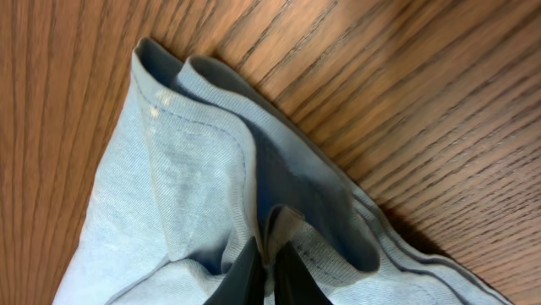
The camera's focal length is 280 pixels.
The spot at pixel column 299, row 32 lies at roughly 3.4 in from the camera.
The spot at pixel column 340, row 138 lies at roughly 3.9 in from the camera.
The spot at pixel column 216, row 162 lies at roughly 4.3 in from the camera.
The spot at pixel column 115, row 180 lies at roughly 5.3 in from the camera.
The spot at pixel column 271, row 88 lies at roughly 3.9 in from the camera.
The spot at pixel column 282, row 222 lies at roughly 4.1 in from the camera.
